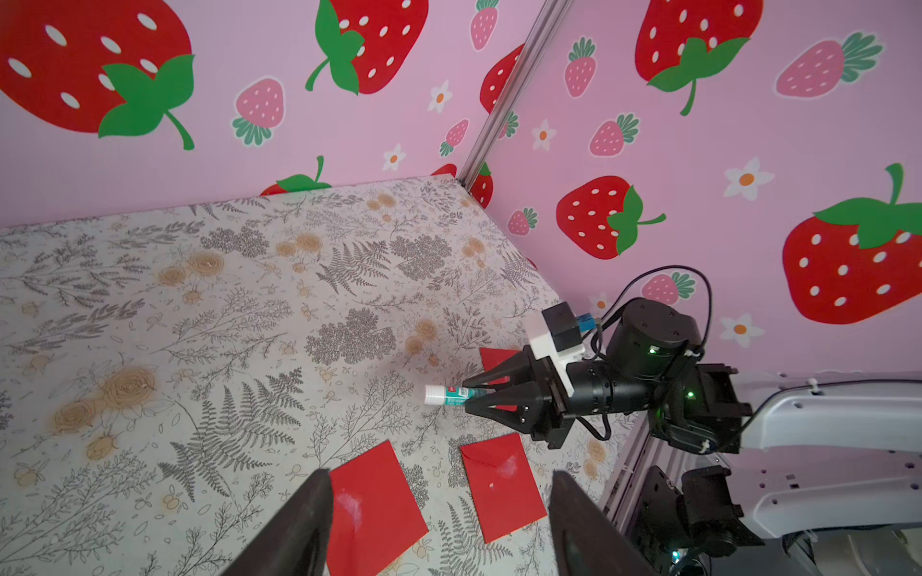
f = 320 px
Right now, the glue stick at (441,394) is 26.2 centimetres from the gripper tips.
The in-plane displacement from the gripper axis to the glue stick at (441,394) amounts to 0.9 centimetres to the left and 15.9 centimetres down.
